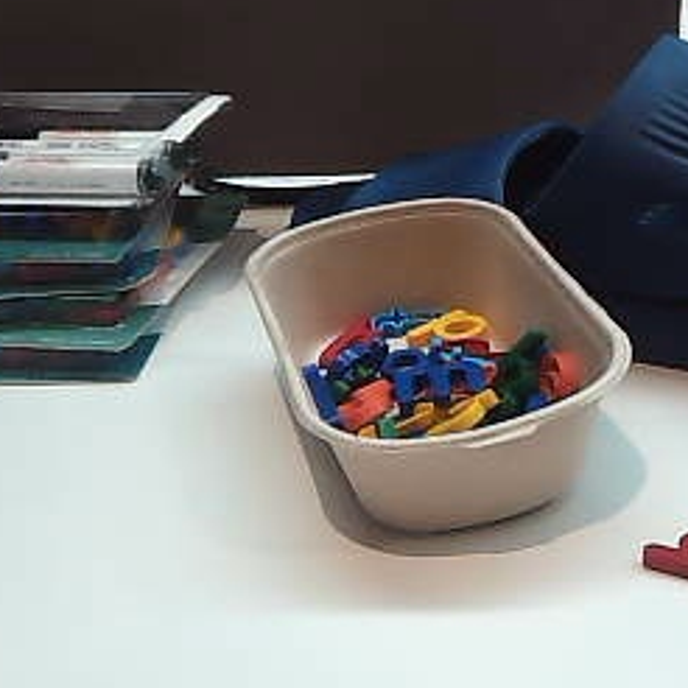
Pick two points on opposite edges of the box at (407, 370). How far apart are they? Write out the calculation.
Actual size ~ 11.4 cm
Opposite edges: (291, 407), (600, 310)
Size in pixels = sqrt((600 - 291)**2 + (407 - 310)**2) = 324 px
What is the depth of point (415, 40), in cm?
68.2
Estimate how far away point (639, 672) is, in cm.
36.0
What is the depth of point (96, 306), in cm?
56.8
